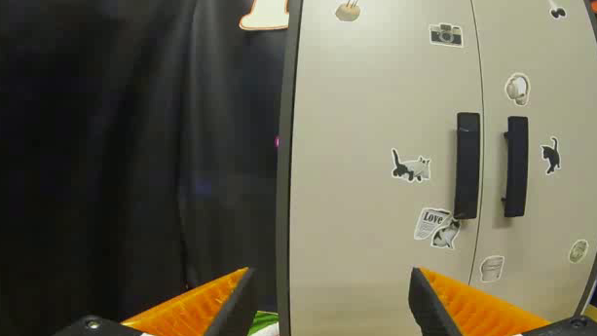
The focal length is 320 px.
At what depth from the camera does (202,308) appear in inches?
4.34

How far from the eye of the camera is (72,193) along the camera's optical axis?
0.49 m

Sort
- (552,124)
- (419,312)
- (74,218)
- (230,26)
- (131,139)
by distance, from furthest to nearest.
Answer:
(230,26)
(131,139)
(74,218)
(552,124)
(419,312)

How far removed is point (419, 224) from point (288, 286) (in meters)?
0.20

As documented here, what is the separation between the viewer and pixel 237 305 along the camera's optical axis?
0.12 meters

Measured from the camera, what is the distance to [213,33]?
85.1 cm

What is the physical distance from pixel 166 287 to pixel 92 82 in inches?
25.10

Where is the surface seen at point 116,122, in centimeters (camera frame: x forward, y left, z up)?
(60.0, 40.7, 10.1)

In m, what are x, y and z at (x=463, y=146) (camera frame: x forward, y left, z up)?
(0.326, -0.191, 0.025)

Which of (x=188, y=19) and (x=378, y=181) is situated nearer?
(x=378, y=181)

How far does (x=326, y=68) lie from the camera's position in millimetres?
375

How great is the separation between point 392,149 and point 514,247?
244mm

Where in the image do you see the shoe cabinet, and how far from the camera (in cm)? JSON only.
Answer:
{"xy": [385, 170], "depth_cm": 37.3}

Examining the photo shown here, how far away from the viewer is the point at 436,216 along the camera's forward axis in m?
0.37

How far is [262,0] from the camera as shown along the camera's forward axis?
846mm

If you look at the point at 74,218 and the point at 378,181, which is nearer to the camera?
the point at 378,181

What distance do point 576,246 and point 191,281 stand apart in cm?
99.6

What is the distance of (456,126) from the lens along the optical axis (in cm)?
35.7
